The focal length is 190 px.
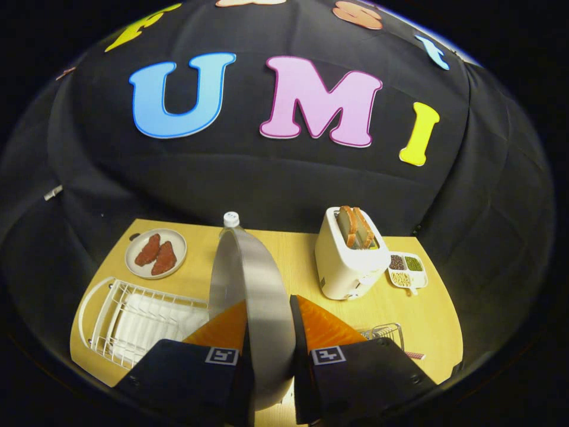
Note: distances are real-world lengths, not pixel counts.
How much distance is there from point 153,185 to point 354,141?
0.681 meters

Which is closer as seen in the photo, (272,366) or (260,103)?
(272,366)

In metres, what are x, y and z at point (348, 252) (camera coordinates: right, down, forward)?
(0.124, 0.087, 0.356)

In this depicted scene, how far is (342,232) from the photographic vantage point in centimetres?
41.8

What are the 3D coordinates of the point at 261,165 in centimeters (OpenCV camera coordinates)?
(-6.7, -16.7, 56.5)

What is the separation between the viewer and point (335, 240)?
39.3 centimetres

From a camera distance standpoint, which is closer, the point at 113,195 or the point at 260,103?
the point at 260,103

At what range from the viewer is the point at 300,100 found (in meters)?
0.446

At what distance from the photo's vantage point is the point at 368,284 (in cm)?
36.7

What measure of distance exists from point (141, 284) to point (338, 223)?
0.532 metres

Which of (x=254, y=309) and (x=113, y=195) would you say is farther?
(x=113, y=195)

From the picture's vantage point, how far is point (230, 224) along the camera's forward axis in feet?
1.157

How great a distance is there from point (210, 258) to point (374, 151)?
637 mm

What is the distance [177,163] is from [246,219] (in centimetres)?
32.6

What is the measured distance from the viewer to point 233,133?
1.605 feet

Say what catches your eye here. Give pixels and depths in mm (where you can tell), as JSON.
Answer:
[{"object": "plate", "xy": [248, 296]}, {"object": "rack", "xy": [130, 320], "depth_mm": 263}, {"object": "toaster", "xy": [350, 252], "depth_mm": 357}, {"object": "table", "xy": [296, 267], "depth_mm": 495}, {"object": "basket", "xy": [384, 333], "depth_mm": 295}, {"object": "bottle", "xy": [230, 220], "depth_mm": 350}]

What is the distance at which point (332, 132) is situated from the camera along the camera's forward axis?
0.519 metres

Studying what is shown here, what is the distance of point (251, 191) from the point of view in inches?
24.32
